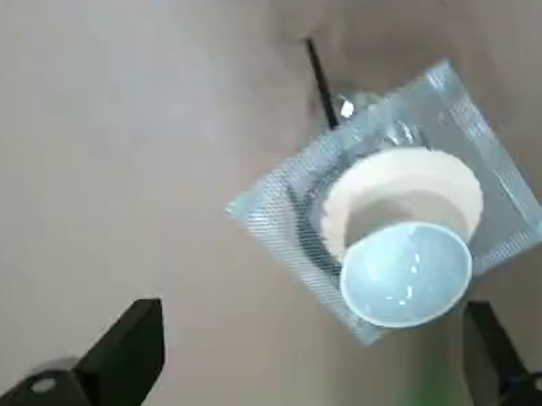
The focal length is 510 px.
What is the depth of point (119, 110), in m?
0.348
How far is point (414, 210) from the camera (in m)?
0.251
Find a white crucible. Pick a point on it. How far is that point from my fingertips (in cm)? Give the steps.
Where the fingertips would meet: pixel (316, 309), depth: about 15.6 cm
White crucible: pixel (404, 268), depth: about 25.1 cm
Forward = object depth - fingertip depth = 25.1 - 15.6 = 9.5 cm
Right of the fingertips: about 3.8 cm
Down from the fingertips: about 1.1 cm
Total distance = sqrt(forward^2 + right^2 + down^2) = sqrt(9.5^2 + 3.8^2 + 1.1^2) = 10.3 cm
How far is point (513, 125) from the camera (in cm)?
39.9
